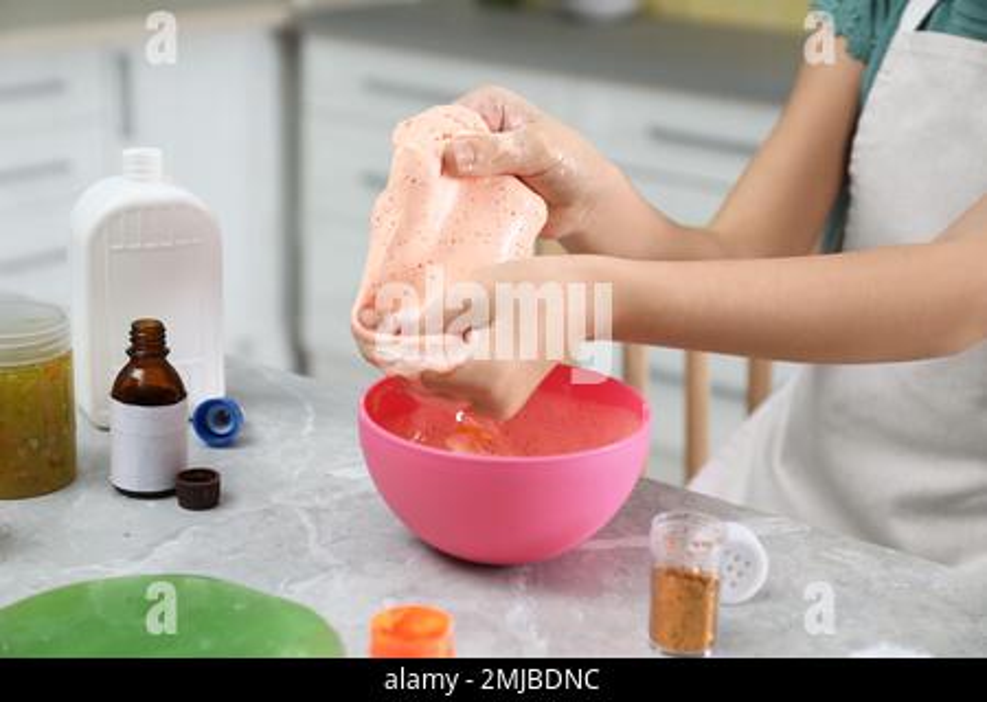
The depth of the orange bottle lid is 3.9 ft.
Looking through the camera, the small brown glass bottle near (x=148, y=417) is about 4.5 ft away.
The depth of the white bottle cap near (x=742, y=564) is 4.3 ft.
The estimated distance from the white bottle cap near (x=742, y=564) to the orange bottle lid near (x=411, y=632) is 0.7 ft.
Between the white plastic bottle near (x=143, y=279) and the small brown glass bottle near (x=148, y=417), the distance is 0.4 ft.
